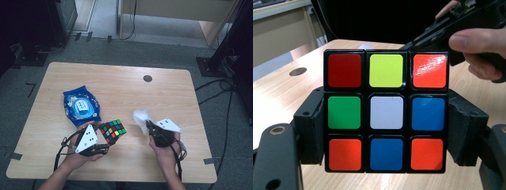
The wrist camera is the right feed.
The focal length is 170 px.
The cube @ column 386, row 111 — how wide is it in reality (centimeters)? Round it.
About 6 centimeters
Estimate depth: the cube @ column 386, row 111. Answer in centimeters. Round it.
About 8 centimeters
